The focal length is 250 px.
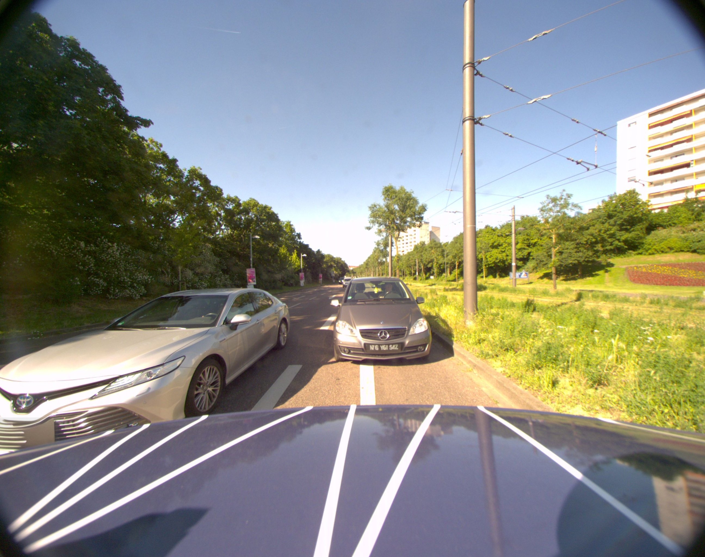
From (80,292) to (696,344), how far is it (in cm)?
2265

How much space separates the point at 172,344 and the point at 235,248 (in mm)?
26355

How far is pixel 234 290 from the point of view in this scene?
27.6m

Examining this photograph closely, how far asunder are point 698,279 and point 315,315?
39908 mm

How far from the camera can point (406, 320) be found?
4.47m

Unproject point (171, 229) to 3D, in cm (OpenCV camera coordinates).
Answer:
(-1495, -422, 2031)

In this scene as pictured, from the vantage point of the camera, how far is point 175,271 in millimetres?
20528

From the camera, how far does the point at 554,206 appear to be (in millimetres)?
19154

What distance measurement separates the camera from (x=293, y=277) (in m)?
47.7

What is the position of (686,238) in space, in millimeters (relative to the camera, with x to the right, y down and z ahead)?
(42564, -5504, 31659)

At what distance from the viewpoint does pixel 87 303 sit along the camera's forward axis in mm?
12809

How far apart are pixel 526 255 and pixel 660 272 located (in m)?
17.7

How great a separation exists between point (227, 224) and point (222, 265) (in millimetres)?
4474

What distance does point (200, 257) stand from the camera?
2321 cm

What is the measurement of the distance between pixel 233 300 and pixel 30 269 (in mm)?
15075

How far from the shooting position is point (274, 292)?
30113mm

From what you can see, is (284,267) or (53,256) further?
(284,267)

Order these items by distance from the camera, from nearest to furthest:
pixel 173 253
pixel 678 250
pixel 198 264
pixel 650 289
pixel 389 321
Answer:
1. pixel 389 321
2. pixel 173 253
3. pixel 198 264
4. pixel 650 289
5. pixel 678 250

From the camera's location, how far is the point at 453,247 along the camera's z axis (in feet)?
124

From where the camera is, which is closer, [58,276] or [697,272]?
[58,276]

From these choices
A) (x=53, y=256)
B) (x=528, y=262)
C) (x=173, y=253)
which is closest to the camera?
(x=53, y=256)

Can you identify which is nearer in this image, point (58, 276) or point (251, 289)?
point (58, 276)

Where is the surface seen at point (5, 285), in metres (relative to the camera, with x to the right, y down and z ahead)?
(-15.46, 0.21, 10.97)
